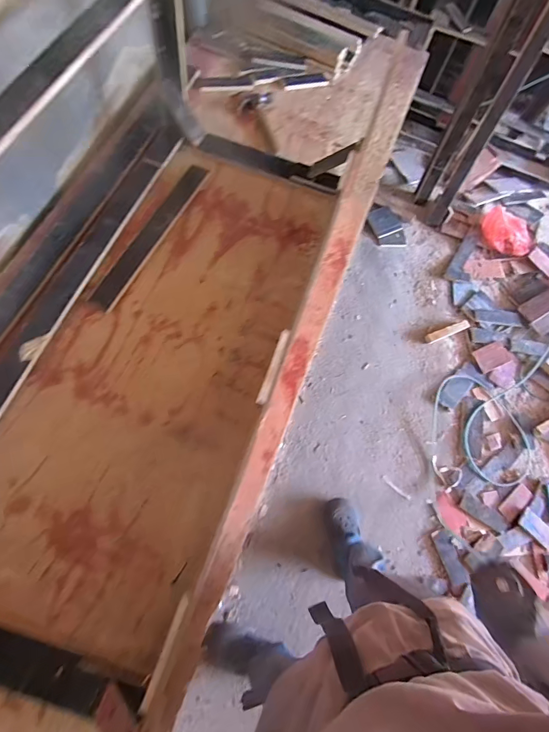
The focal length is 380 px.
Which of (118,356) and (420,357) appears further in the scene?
(420,357)

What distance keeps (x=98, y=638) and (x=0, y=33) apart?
1181 millimetres

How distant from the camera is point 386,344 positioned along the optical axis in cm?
169.1

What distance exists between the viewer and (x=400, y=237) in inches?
73.32

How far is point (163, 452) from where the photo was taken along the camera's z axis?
2.689ft

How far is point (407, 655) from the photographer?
0.416m

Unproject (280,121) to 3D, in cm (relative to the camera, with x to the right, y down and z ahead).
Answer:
(1.9, -77.7, 120.1)

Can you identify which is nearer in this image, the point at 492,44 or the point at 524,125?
the point at 492,44

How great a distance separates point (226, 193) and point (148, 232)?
0.838 ft

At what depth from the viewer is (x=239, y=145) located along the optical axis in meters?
1.135

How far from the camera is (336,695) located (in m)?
0.404

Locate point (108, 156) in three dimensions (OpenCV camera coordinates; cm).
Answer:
(-47.0, -59.5, 107.2)

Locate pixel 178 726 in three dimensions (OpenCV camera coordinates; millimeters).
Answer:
(-293, 1093, 1147)

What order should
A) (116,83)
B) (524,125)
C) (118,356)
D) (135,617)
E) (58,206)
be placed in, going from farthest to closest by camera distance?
(524,125), (116,83), (58,206), (118,356), (135,617)

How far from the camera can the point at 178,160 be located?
1.066m

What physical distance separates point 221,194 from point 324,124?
44.8 cm

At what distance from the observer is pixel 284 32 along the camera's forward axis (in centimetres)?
127.4

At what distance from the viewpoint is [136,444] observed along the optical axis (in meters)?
0.823

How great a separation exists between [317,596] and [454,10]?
96.48 inches

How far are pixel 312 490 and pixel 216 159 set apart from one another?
1159 mm

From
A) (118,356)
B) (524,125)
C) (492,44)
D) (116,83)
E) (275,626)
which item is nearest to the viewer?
(118,356)

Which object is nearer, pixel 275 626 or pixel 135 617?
pixel 135 617

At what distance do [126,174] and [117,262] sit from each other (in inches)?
10.92
